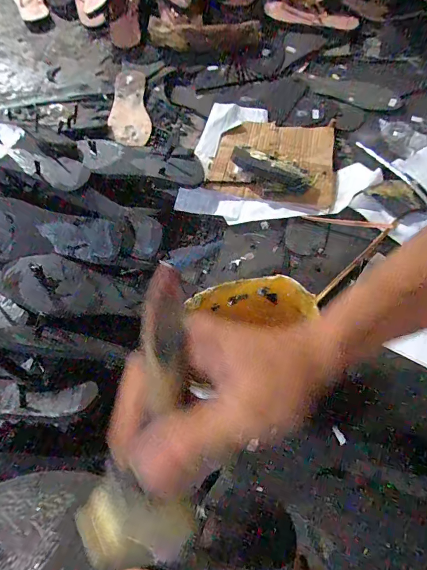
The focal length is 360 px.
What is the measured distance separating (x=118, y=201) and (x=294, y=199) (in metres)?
0.299

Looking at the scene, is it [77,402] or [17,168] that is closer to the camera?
[77,402]

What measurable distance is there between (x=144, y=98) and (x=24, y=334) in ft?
1.835

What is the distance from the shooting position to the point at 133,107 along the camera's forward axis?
0.758 metres

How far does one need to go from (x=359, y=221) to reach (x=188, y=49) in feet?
1.832

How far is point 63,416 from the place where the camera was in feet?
1.258

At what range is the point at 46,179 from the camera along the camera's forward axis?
572mm

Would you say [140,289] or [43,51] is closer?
[140,289]

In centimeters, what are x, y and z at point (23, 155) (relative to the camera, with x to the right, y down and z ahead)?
(-30.9, -21.0, 59.0)

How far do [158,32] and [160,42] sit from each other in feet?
0.062

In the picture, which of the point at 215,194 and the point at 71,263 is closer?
the point at 71,263

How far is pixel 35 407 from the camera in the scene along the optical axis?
1.296ft

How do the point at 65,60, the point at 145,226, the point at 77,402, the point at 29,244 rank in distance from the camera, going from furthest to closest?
the point at 65,60
the point at 145,226
the point at 29,244
the point at 77,402

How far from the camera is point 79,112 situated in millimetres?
761

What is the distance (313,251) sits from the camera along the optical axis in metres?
0.601

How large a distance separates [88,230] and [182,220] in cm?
16.0

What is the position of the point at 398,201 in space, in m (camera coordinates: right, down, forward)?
(0.312, -0.140, 0.611)

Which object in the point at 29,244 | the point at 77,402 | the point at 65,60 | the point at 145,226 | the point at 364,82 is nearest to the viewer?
the point at 77,402

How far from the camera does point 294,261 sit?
1.980 ft

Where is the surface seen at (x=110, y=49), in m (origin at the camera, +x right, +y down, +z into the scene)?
(-0.236, -0.538, 0.827)

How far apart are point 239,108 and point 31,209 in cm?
44.5

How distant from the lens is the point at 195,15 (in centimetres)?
80.4

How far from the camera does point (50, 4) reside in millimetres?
937
